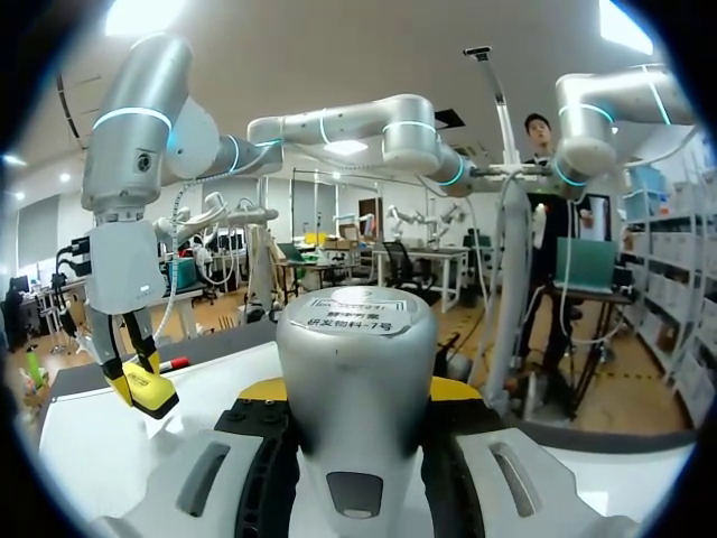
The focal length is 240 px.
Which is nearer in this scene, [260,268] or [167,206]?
[260,268]

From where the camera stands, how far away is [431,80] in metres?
1.729

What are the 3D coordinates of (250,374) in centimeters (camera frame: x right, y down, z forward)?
(-18.9, 16.1, 33.7)

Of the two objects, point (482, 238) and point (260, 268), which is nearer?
point (260, 268)

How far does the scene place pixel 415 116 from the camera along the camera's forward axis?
41.6 centimetres

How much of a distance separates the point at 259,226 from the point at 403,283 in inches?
57.29

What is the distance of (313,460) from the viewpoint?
0.073 m

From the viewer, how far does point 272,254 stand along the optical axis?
2.128 metres

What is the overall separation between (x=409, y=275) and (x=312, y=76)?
7.512 ft

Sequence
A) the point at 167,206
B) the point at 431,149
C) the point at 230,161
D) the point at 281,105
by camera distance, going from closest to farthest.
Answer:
the point at 230,161 → the point at 431,149 → the point at 281,105 → the point at 167,206

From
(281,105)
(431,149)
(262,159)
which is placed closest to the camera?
(431,149)

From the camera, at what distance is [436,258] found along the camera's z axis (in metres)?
2.749

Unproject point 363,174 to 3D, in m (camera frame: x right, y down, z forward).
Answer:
(-0.021, -2.215, 4.759)

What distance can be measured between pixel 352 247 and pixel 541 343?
3.288 meters

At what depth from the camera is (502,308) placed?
0.803 meters

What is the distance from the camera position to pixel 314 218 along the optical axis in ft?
16.374

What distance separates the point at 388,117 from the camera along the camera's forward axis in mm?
435

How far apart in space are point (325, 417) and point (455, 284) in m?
3.565

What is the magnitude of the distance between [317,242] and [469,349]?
12.110 ft

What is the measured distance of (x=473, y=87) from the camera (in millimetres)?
1723

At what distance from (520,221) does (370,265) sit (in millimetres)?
4498

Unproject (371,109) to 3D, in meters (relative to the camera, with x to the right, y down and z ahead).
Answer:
(0.016, -0.381, 0.440)

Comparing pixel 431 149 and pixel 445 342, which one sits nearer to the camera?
pixel 431 149
